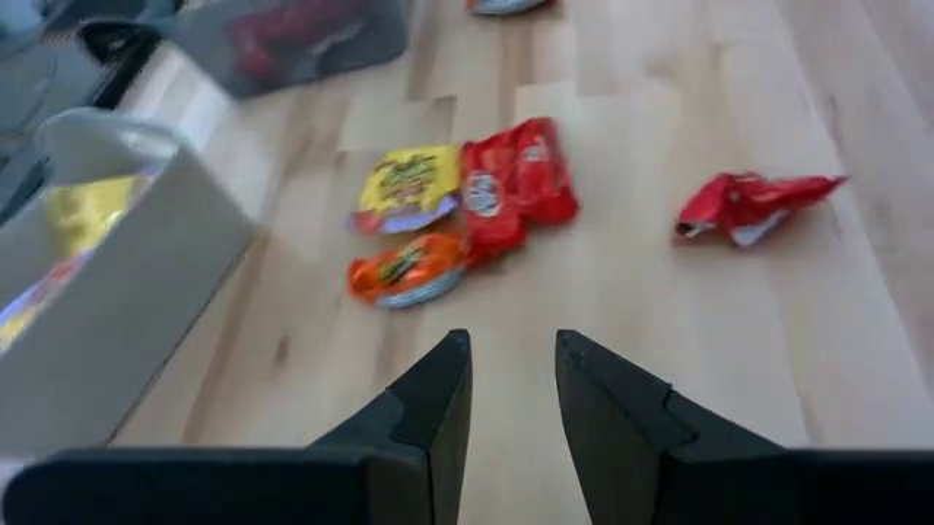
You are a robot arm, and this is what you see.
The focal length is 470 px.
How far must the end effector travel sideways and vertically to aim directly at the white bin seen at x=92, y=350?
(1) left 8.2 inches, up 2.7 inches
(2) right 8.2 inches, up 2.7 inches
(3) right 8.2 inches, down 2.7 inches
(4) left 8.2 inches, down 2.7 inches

4

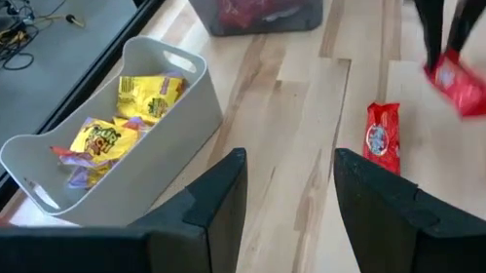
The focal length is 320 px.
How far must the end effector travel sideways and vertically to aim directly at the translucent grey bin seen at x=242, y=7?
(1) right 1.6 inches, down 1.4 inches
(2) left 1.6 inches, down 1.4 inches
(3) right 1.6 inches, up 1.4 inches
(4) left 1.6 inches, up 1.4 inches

4

